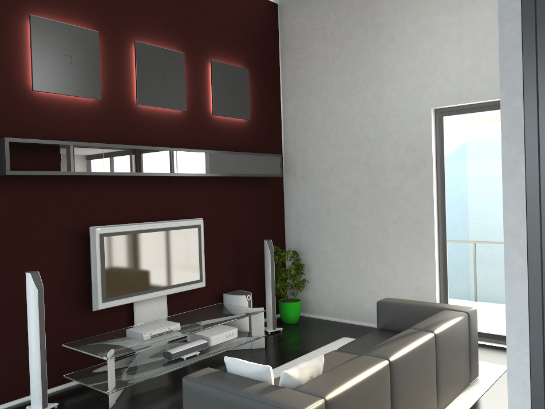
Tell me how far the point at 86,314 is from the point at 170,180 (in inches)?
67.0

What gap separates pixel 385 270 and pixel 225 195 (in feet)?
7.33

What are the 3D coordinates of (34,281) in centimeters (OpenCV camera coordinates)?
(-197, 64, 423)

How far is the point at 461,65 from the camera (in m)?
5.71

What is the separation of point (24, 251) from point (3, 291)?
1.25 feet

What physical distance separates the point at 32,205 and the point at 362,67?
166 inches

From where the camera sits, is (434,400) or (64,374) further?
(64,374)

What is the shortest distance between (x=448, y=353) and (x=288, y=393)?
1841mm

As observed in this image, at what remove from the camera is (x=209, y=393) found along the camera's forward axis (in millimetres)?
2940

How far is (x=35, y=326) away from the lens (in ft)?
13.9

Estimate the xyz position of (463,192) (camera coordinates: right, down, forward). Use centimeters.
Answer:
(221, -14, 584)

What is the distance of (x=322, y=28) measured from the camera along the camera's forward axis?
22.5 ft

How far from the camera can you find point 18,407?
438 centimetres

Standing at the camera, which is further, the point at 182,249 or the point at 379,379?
the point at 182,249

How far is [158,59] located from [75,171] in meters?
1.74

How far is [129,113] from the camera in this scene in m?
5.39

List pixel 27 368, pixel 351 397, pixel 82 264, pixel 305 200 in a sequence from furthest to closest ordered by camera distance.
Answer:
pixel 305 200 > pixel 82 264 > pixel 27 368 > pixel 351 397

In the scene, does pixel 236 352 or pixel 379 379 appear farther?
pixel 236 352

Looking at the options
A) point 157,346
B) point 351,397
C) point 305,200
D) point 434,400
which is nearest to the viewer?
point 351,397

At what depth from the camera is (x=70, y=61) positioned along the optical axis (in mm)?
4824

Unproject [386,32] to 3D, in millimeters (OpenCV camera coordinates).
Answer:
(1412, -2137, 6279)

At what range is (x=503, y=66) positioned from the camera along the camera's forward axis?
118 centimetres

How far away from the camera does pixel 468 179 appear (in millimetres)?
5806
